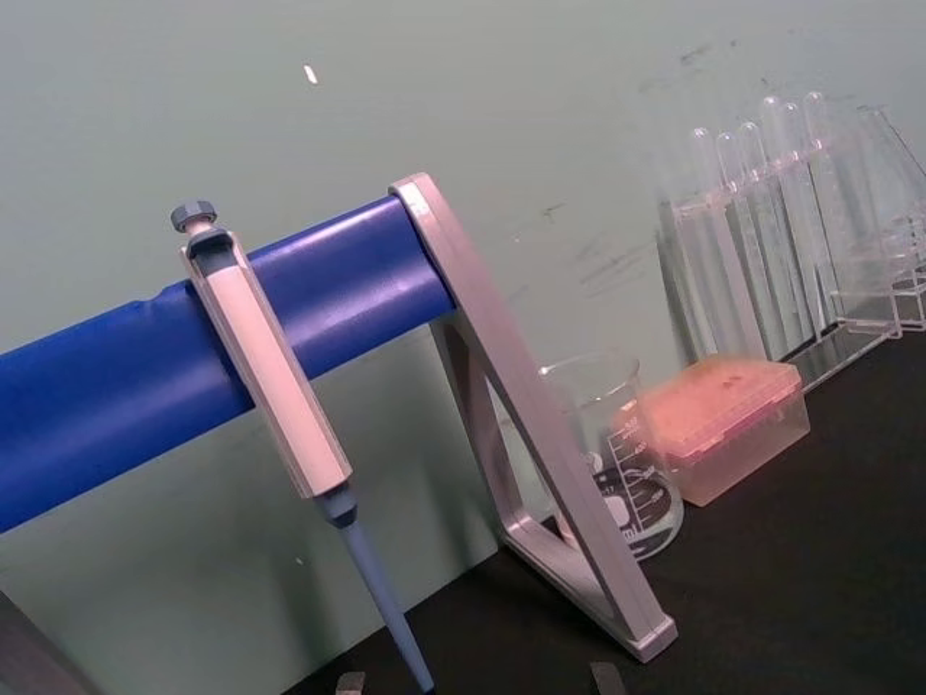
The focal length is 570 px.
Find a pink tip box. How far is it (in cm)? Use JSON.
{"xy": [718, 419], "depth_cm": 40.0}
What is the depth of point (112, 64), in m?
0.360
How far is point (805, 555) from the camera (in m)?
0.328
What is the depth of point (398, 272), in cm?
28.6
